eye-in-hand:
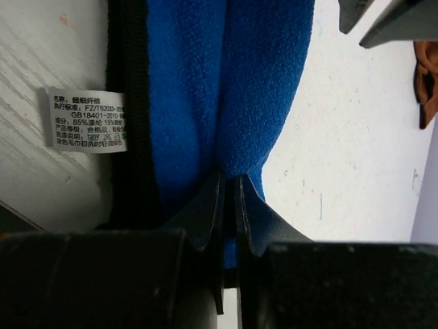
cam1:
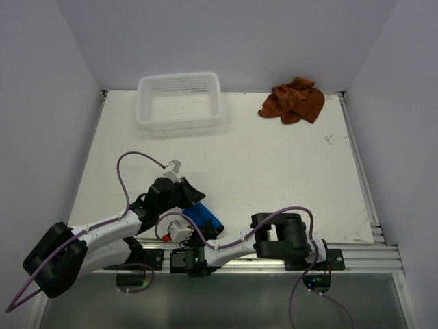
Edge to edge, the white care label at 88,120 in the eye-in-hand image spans 2.5 cm.
